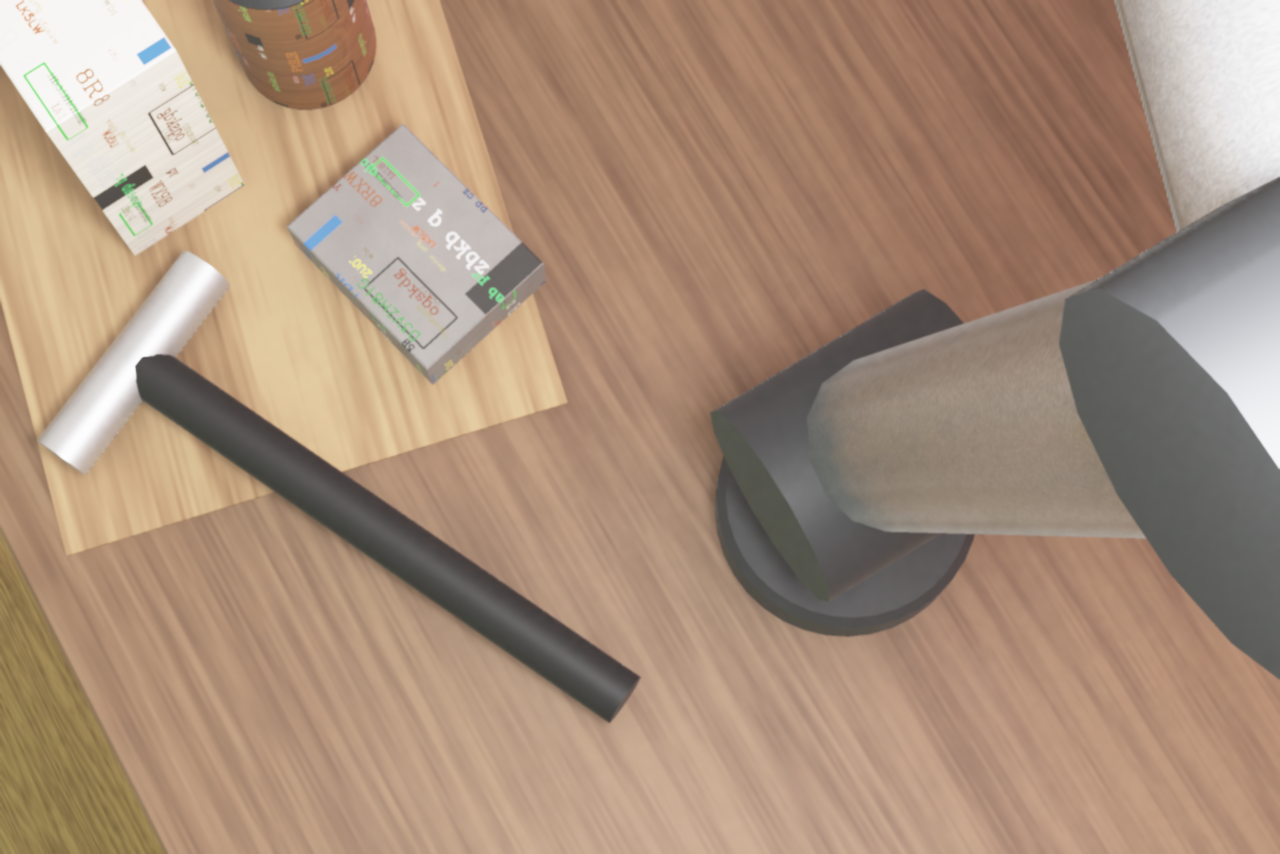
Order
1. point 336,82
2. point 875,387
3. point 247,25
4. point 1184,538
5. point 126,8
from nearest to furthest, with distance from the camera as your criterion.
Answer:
point 1184,538
point 875,387
point 126,8
point 247,25
point 336,82

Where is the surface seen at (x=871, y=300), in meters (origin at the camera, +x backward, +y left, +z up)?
(-1.032, -0.109, 0.060)

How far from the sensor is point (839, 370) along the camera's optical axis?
0.849m

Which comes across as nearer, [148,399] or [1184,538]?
[1184,538]

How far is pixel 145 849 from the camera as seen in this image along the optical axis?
1803mm

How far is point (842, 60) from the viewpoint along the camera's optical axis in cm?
106.1

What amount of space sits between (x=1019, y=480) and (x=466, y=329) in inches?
18.15

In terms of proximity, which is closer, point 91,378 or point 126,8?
point 126,8

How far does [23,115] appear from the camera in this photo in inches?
41.46

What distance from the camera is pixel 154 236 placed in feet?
3.379

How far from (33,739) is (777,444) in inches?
45.80

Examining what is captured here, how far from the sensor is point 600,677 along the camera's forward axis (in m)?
0.963

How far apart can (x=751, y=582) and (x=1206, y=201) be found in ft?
1.800

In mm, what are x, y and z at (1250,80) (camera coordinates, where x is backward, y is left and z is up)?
(-434, -121, 69)

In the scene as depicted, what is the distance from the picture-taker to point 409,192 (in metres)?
1.013

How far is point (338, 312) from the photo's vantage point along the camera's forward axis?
3.377 ft

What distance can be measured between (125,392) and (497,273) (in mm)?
177
